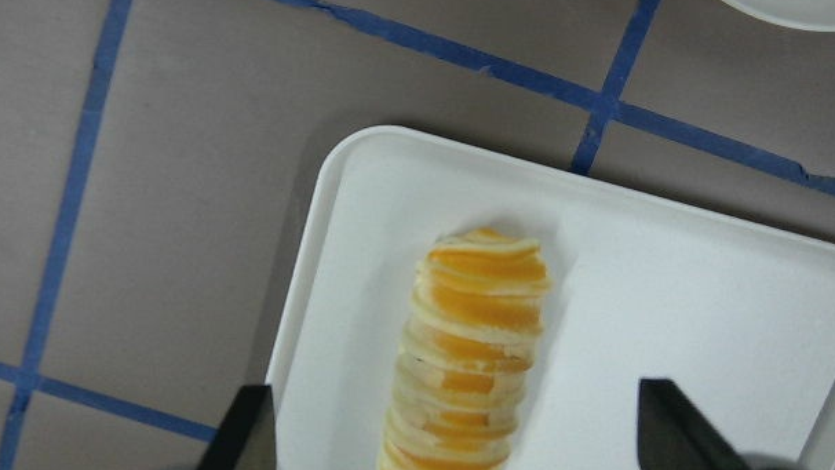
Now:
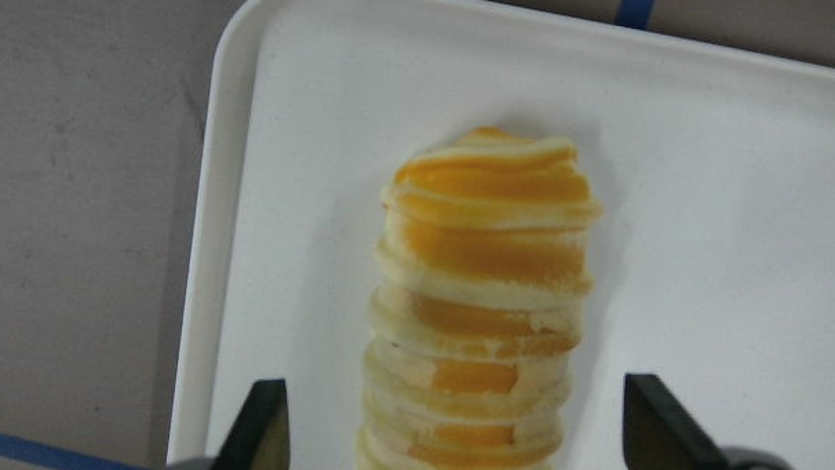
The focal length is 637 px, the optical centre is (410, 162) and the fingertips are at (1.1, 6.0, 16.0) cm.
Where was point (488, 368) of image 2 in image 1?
[476, 378]
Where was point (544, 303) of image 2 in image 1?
[514, 340]
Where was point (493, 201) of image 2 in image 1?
[488, 278]
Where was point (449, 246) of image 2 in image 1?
[460, 302]
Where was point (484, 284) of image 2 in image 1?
[478, 327]
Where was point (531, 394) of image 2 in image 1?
[500, 395]
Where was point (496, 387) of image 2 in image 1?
[480, 390]
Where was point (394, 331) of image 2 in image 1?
[419, 351]
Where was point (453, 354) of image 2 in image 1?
[456, 368]
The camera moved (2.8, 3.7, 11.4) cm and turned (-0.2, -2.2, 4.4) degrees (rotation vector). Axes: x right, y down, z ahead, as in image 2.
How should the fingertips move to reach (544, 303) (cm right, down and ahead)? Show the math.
Same point in image 1: (514, 340)
Lens distortion: small
With the camera's turn undone = (514, 340) rotated by (0.2, 2.2, -4.4) degrees = (553, 329)
Shift in y = 329 - 303 = 26 px
Pixels from centre = 329 - 162 = 167 px
Depth = (focal length * move down - pixels from centre * move ahead) / shift = (637 * 3.7 - 167 * 11.4) / 26 = (2356.9 - 1903.8) / 26 = 453.1 / 26 = 17.4 cm
Right of the camera = (x - centre x) * depth / focal length = (544 - 410) * 17.4 / 637 = 3.7 cm
Down from the camera = (y - centre y) * depth / focal length = (303 - 162) * 17.4 / 637 = 3.9 cm
From the fingertips = (right, down, depth) - fingertips = (3.7, 3.9, 17.4) - (1.1, 6.0, 16.0) = (2.6, -2.1, 1.4) cm
Between the fingers? no
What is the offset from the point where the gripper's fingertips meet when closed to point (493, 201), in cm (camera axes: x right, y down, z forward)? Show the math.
Same point in image 1: (488, 278)
Lens distortion: small
With the camera's turn undone = (488, 278) rotated by (0.2, 2.2, -4.4) degrees = (522, 269)
Shift in y = 269 - 201 = 68 px
Pixels from centre = 269 - 162 = 107 px
Depth = (focal length * move down - pixels from centre * move ahead) / shift = (637 * 3.7 - 107 * 11.4) / 68 = (2356.9 - 1219.8) / 68 = 1137.1 / 68 = 16.7 cm
Right of the camera = (x - centre x) * depth / focal length = (493 - 410) * 16.7 / 637 = 2.2 cm
Down from the camera = (y - centre y) * depth / focal length = (201 - 162) * 16.7 / 637 = 1.0 cm
From the fingertips = (right, down, depth) - fingertips = (2.2, 1.0, 16.7) - (1.1, 6.0, 16.0) = (1.1, -5.0, 0.7) cm
Between the fingers? no
